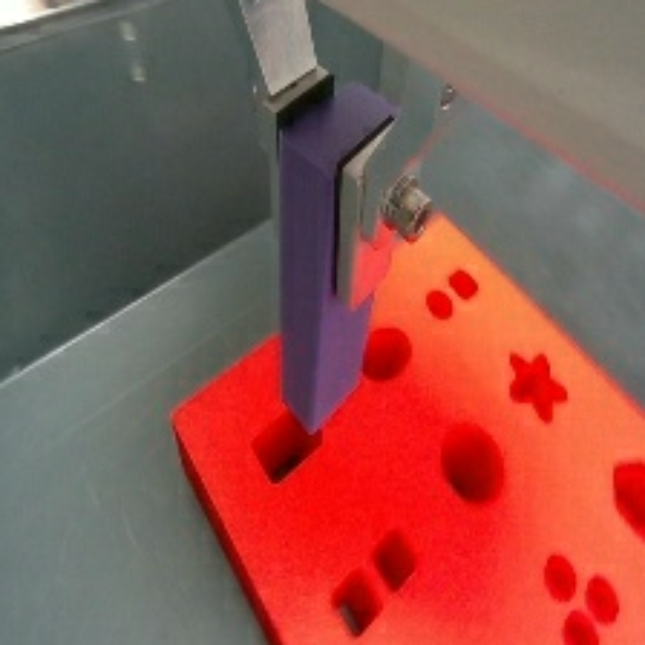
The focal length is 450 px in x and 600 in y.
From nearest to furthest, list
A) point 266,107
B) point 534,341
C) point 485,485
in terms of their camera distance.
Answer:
point 266,107, point 485,485, point 534,341

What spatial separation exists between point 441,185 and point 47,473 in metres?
0.338

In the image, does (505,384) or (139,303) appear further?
(139,303)

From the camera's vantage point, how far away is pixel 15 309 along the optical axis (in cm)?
29.0

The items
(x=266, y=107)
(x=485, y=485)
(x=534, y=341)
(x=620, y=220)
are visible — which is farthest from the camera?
(x=620, y=220)

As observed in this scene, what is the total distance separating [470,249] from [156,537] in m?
0.258

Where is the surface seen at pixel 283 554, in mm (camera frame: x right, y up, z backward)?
(-19, -84, -214)

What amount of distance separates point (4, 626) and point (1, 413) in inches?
4.11

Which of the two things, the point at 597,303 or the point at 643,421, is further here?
the point at 597,303

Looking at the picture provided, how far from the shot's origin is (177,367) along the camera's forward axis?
1.040ft

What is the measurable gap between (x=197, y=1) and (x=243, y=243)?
0.140 meters

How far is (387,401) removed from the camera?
26.2 cm

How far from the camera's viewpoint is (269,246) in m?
0.384

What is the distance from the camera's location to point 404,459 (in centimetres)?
24.5

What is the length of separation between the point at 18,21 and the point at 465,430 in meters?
0.306

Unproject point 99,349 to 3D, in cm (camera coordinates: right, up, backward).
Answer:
(-16.1, -1.5, -31.8)

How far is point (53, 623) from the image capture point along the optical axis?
0.232 meters

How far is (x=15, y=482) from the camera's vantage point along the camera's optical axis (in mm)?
265

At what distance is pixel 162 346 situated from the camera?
0.324 meters

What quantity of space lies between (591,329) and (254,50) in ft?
0.988

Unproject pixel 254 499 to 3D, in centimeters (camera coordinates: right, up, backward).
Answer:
(-3.4, -6.8, -22.6)

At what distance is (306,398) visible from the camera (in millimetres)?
182

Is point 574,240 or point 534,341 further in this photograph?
point 574,240
